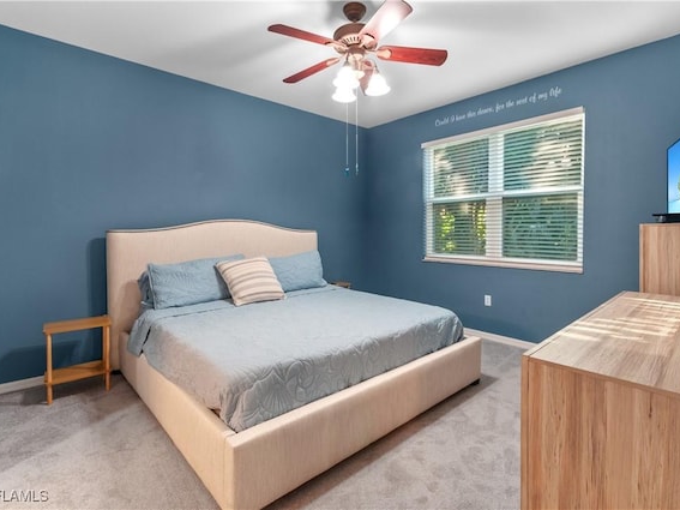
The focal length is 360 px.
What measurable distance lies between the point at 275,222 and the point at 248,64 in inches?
61.4

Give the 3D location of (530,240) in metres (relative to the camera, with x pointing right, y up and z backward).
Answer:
(1.82, 0.14, -3.41)

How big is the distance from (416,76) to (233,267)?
2301 mm

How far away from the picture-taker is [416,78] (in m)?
3.24

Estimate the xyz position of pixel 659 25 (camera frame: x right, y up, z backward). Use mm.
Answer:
(2146, 1540, -2381)

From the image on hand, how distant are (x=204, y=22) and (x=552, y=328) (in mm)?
3664

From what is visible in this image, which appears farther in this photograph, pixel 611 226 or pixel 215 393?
pixel 611 226

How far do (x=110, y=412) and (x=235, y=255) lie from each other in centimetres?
154

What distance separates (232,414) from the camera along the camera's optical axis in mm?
1501

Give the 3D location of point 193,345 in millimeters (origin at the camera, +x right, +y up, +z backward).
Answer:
(-757, -467, -1900)

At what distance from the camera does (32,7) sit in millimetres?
2302

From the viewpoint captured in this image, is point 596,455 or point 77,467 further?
point 77,467

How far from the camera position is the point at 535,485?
3.29 ft

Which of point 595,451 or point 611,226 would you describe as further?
point 611,226

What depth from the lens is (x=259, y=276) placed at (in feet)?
9.80

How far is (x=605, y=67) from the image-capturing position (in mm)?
2827

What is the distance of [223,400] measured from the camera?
151cm

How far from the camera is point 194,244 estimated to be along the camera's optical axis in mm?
3247

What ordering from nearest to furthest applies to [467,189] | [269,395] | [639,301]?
[269,395], [639,301], [467,189]

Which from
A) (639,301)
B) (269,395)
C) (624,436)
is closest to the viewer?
(624,436)

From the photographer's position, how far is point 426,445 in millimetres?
1912

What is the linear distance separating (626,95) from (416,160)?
2.02 meters

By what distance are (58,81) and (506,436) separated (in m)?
3.83
